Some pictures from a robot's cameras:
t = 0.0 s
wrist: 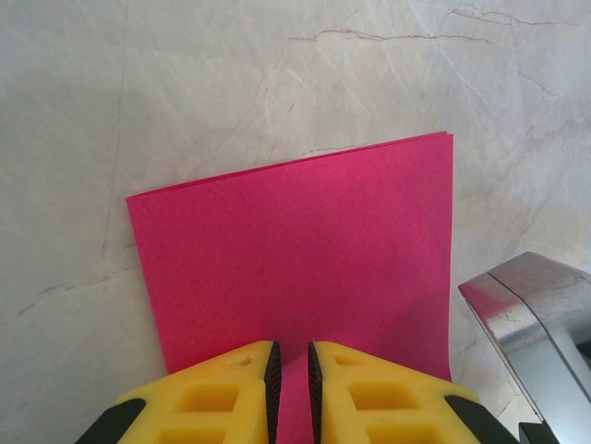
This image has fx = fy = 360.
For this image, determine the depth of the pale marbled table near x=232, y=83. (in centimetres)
8 centimetres

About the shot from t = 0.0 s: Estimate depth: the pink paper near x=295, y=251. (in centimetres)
9 centimetres

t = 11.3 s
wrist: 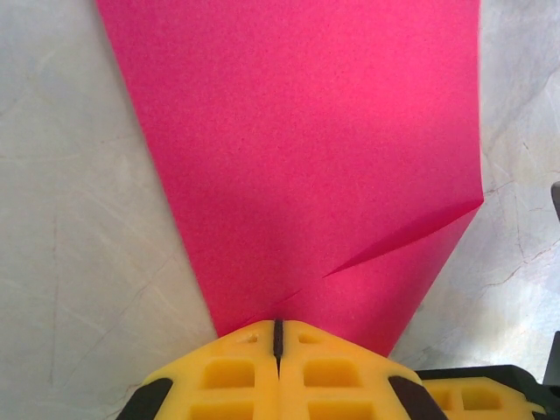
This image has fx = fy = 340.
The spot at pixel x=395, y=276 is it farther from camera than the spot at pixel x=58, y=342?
yep

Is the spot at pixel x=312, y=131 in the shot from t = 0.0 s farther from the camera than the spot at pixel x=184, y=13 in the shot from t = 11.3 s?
yep

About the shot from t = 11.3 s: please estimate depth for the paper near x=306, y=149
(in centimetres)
8 centimetres

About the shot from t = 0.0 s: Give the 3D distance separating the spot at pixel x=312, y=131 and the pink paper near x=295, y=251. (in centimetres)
3 centimetres

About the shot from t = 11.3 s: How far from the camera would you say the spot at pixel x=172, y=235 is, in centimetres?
7 centimetres

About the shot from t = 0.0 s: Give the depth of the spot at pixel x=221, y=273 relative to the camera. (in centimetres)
8 centimetres

